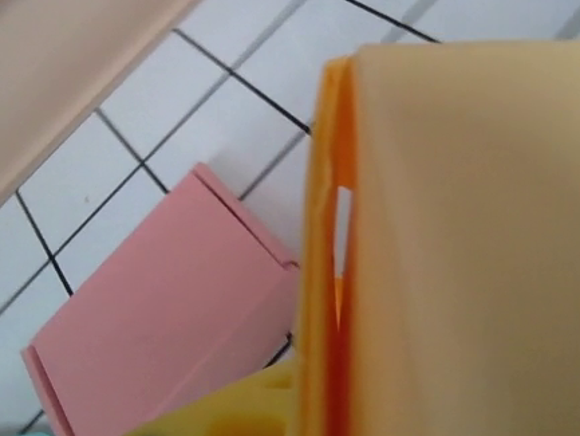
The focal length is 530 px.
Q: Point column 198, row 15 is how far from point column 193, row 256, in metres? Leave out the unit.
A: 0.262
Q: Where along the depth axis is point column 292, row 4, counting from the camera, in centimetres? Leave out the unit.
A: 42.0
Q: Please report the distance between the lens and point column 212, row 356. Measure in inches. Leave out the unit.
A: 10.9
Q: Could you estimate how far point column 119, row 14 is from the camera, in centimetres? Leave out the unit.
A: 48.1
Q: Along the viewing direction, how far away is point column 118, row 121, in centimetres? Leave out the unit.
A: 45.7
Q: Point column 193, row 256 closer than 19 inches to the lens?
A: Yes
